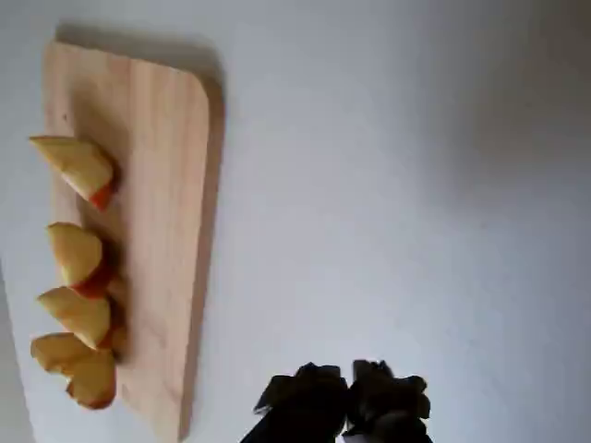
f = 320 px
A straight line from the board at (171, 185) to the top slice at (75, 162) would be 0.061 m long.
A straight line from the spot at pixel (256, 58) to the spot at pixel (208, 413) would be 0.212 m long.
A straight line from the spot at pixel (79, 361) to the spot at pixel (300, 221) would be 0.203 m long.
A straight line from the spot at pixel (146, 246) to the spot at pixel (271, 78) would be 0.120 m long.
